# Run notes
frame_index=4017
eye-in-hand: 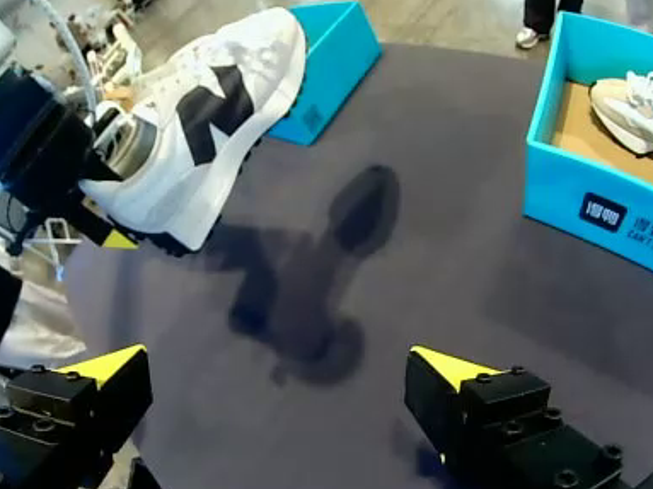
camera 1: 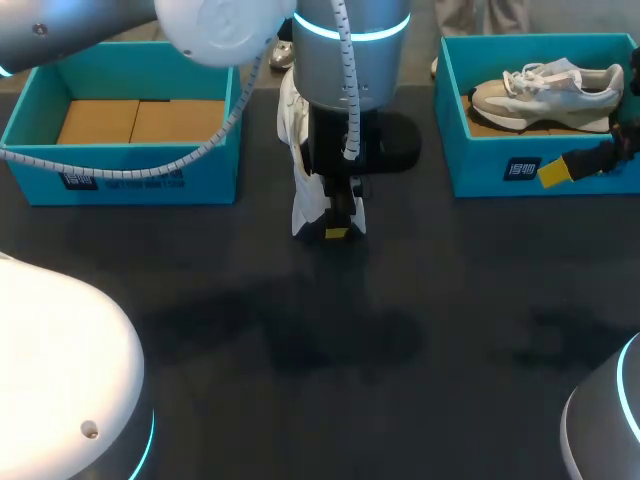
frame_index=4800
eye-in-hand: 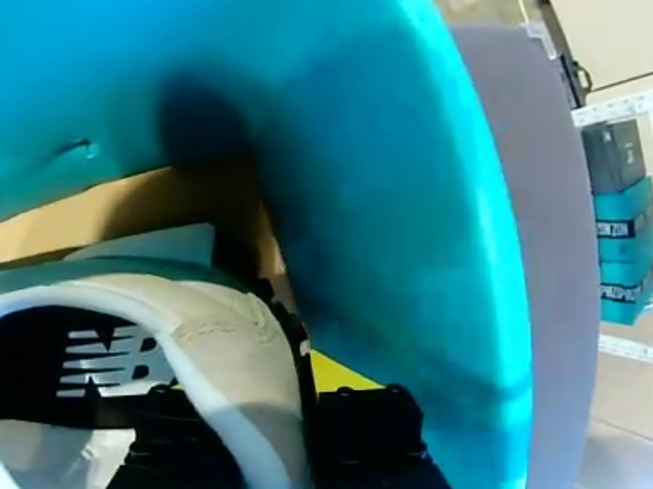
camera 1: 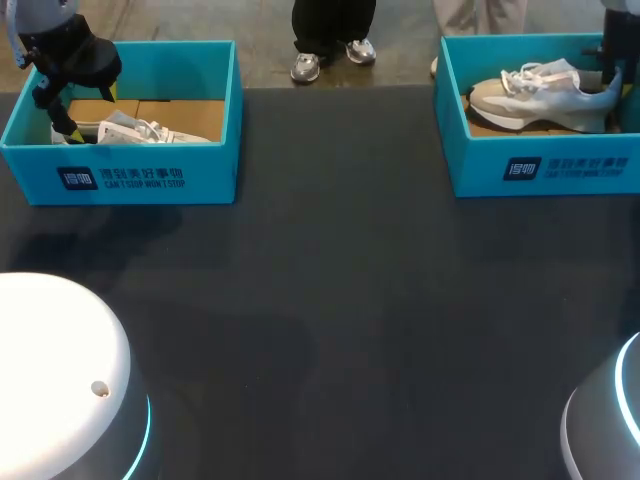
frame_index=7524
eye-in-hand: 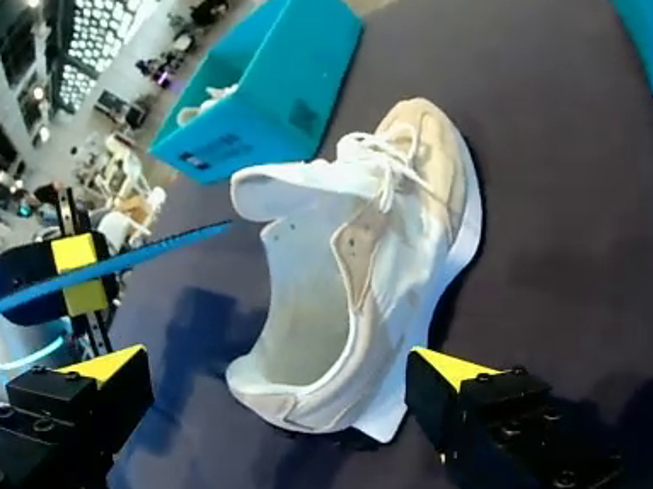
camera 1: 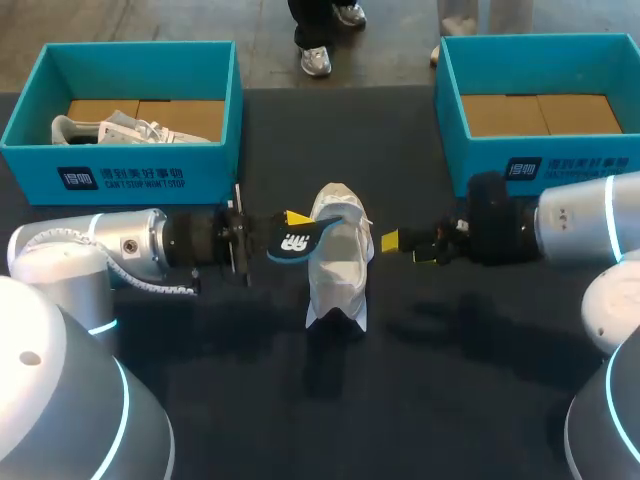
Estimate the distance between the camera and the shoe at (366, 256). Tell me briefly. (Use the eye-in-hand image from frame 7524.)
Maybe 20.2cm.
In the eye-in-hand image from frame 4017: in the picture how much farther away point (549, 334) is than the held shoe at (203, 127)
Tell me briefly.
7.4cm farther.
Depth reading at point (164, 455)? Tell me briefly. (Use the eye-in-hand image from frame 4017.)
Depth: 47.1cm.
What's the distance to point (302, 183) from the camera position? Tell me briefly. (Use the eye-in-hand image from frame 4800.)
Depth: 11.1cm.
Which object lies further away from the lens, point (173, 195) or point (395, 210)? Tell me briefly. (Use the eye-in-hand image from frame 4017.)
Point (395, 210) sits farther back.
